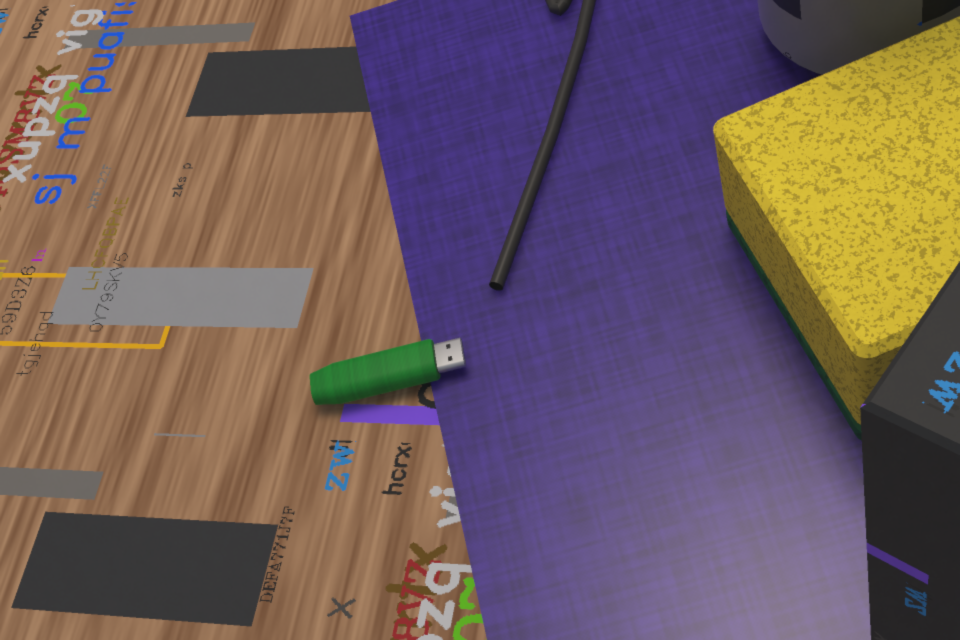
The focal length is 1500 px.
Q: The plug: how long?
a. 2.7 cm
b. 3.8 cm
A: b
